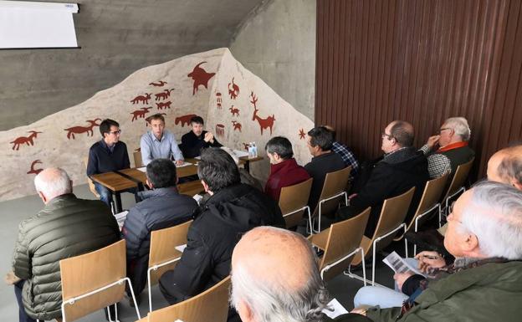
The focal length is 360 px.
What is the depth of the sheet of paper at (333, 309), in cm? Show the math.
Edges: (332, 298), (346, 313)
Real size ≈ 10.1 cm
Apparent size = √((346 - 332)² + (313 - 298)²) = 21 px
Distance = focal length · real size / apparent size = 360 · 10.1 / 21 = 173.1 cm
